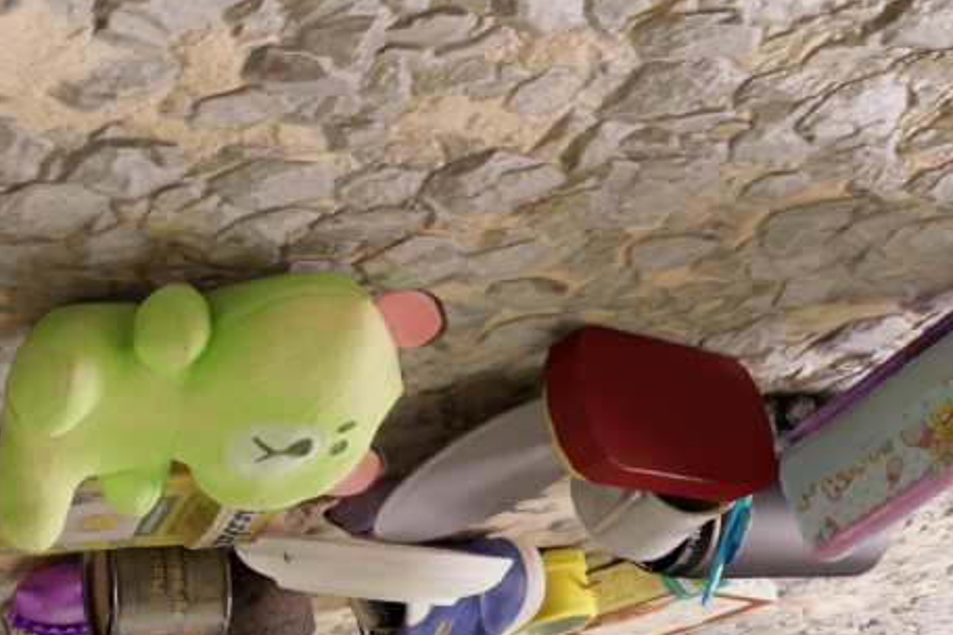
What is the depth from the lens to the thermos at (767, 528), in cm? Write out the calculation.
Opposite edges: (644, 562), (878, 562)
Actual size across the view ≈ 15.7 cm
Size in pixels = 878 - 644 = 234 px
Focal length ≈ 1920 px
Depth = focal length * actual size / size in pixels = 1920 * 15.7 / 234 = 128.8 cm
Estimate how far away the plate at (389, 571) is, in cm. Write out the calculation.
Opposite edges: (235, 552), (501, 580)
Actual size across the view ≈ 17.2 cm
Size in pixels = sqrt((501 - 235)^2 + (580 - 552)^2) = 267 px
Depth = focal length * actual size / size in pixels = 1920 * 17.2 / 267 = 123.7 cm
